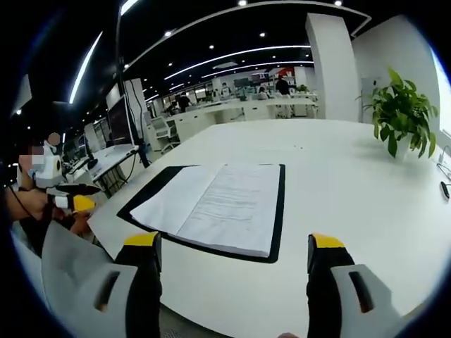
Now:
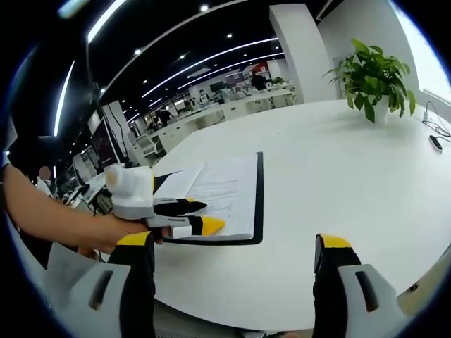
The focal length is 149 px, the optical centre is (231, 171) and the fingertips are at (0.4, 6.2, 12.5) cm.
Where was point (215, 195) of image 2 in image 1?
[233, 202]
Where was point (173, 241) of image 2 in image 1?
[183, 243]
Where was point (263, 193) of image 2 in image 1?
[283, 210]
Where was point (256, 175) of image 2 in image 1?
[277, 190]
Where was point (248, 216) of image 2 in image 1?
[266, 233]
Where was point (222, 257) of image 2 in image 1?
[235, 270]
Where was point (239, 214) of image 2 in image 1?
[258, 230]
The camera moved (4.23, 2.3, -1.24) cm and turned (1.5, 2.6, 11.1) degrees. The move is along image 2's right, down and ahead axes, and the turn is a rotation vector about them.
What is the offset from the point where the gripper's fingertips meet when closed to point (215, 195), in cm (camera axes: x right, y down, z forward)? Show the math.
Match in image 1: (233, 202)
Lens distortion: small
With the camera's turn undone = (233, 202) rotated by (-1.5, -2.6, -11.1) degrees = (233, 206)
Disparity in x = 233 − 215 = 18 px
Pixels from centre = 233 − 231 = 2 px
Depth = (focal length × move right − pixels from centre × move ahead) ÷ disparity = (149 × 4.23 − 2 × (-1.24)) ÷ 18 = (630.27 − (-2.48)) ÷ 18 = 632.75 ÷ 18 = 35.2 cm
Right of the camera = (x − centre x) × depth ÷ focal length = (215 − 231) × 35.2 ÷ 149 = -3.8 cm
Down from the camera = (y − centre y) × depth ÷ focal length = (195 − 171) × 35.2 ÷ 149 = 5.7 cm
From the fingertips = (right, down, depth) − fingertips = (-3.8, 5.7, 35.2) − (0.4, 6.2, 12.5) = (-4.2, -0.5, 22.7) cm
Between the fingers? no
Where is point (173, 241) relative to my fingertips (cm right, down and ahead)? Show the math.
Match in image 1: (183, 243)
Lens distortion: too large to triangulate
Depth ≈ 26.7 cm
Right of the camera ≈ -11.9 cm
Down from the camera ≈ 14.3 cm
From the fingertips = (right, down, depth) − fingertips = (-11.9, 14.3, 26.7) − (0.4, 6.2, 12.5) = (-12.3, 8.1, 14.2) cm
Between the fingers? no
